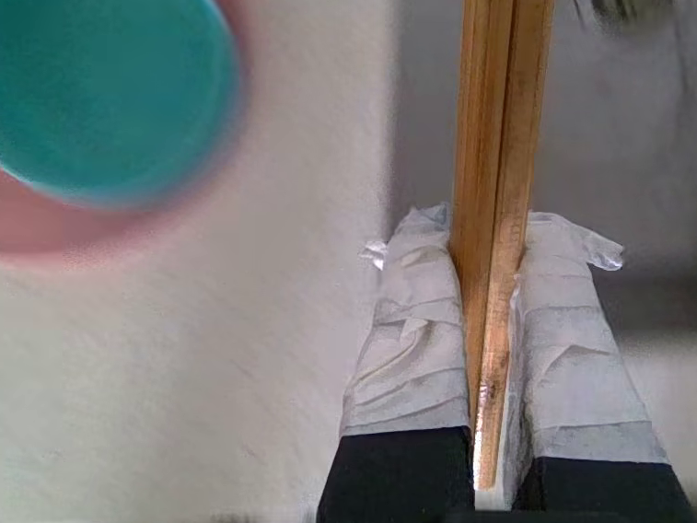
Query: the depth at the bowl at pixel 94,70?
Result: 318 mm.
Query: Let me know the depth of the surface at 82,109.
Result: 319 mm.
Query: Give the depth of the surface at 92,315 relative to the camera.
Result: 347 mm.
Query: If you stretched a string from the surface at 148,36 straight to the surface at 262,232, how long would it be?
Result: 115 mm.
